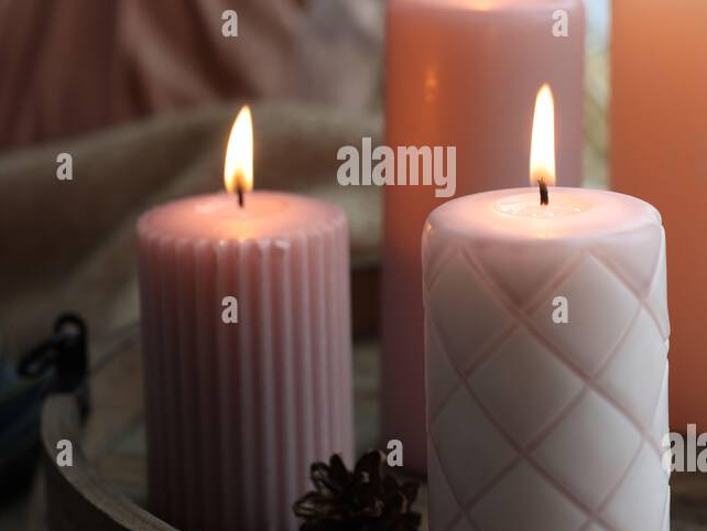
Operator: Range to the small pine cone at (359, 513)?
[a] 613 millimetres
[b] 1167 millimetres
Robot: [a]
